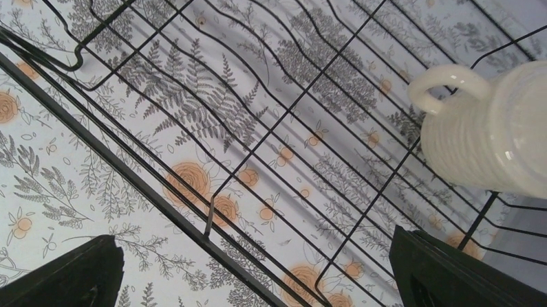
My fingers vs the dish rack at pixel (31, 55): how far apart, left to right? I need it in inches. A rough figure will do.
Left: 8 inches.
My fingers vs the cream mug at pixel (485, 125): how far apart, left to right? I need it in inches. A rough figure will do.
Right: 6 inches.
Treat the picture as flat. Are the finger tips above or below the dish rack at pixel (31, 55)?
Below.
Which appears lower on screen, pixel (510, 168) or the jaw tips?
The jaw tips.
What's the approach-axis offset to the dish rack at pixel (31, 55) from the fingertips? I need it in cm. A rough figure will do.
19 centimetres.
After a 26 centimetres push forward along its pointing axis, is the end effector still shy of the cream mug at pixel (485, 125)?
No.
